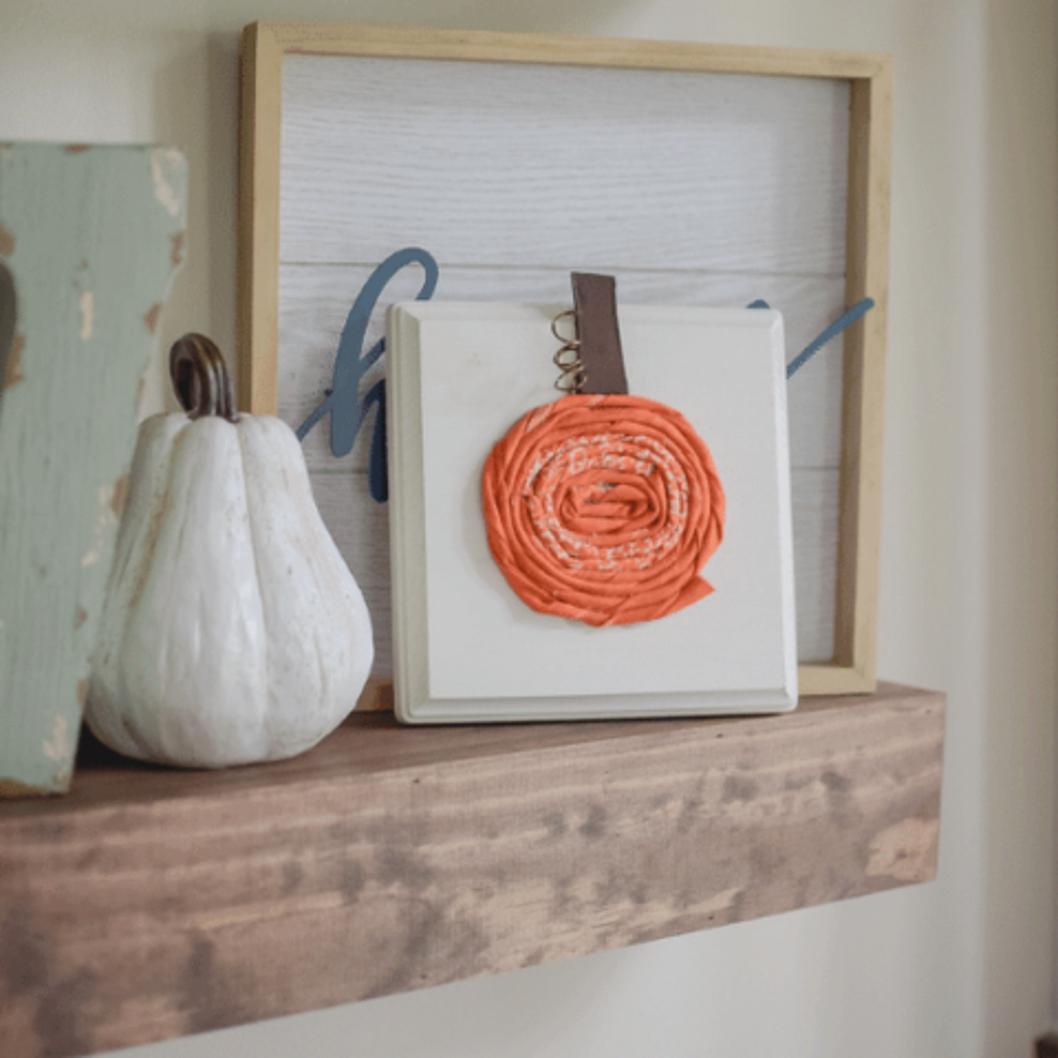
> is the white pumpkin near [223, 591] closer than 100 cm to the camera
Yep.
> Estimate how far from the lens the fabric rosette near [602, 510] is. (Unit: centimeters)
Around 79.4 cm.
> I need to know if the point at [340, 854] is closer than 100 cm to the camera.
Yep.
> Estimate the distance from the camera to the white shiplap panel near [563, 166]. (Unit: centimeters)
Around 85.8 cm.
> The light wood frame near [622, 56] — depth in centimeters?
Around 85.1 cm.
